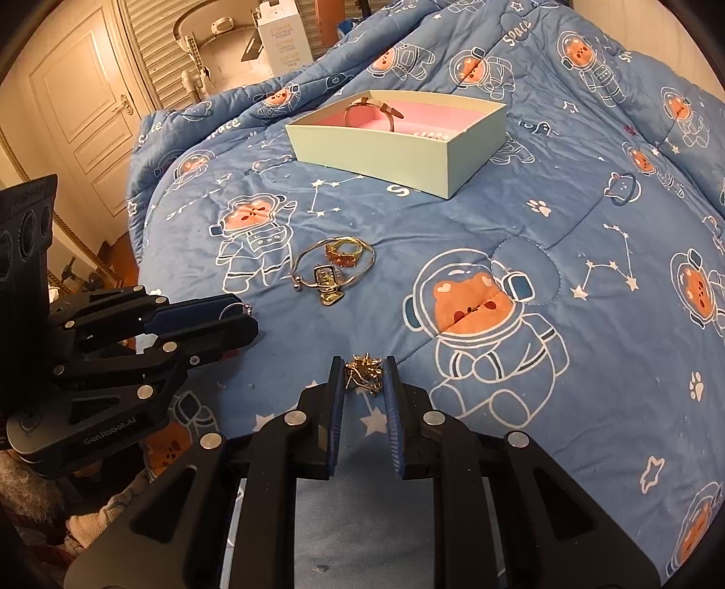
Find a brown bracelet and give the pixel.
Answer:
(369, 102)

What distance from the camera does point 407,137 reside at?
0.183m

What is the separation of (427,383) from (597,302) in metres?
0.121

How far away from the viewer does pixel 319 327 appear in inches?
5.88

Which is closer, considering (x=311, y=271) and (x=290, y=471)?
(x=290, y=471)

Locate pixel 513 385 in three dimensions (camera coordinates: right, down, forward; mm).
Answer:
(71, 44, 112)

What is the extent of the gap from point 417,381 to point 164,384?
112 millimetres

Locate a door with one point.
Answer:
[85, 122]

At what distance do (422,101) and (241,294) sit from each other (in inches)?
12.10

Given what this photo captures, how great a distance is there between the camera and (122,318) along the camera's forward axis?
0.111 metres

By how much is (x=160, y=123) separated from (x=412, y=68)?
1.472ft

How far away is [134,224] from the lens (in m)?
0.378

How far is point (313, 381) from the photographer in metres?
0.129

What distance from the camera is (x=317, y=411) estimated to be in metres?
0.084

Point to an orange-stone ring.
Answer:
(343, 256)

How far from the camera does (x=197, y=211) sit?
25.7 centimetres

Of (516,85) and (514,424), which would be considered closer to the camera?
(514,424)

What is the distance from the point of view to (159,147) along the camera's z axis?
1.131 ft

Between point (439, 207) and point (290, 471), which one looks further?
point (439, 207)

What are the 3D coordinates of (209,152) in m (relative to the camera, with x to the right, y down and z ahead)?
(-0.246, -0.225, 0.361)
